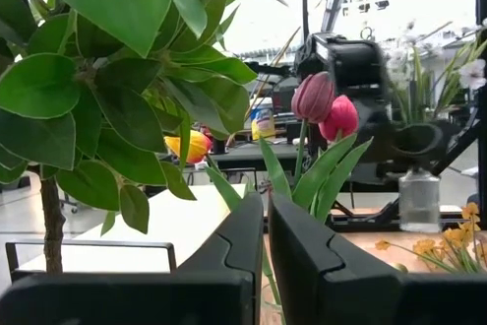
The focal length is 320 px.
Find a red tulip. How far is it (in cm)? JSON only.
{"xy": [341, 121], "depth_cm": 29.7}
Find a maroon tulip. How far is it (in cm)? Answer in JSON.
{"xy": [313, 97], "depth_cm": 29.2}
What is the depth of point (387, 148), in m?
0.444
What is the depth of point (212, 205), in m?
0.562
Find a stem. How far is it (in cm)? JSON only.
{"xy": [54, 218], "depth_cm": 16.7}
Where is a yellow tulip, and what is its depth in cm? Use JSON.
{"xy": [199, 141], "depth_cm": 32.3}
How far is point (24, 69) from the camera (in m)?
0.075
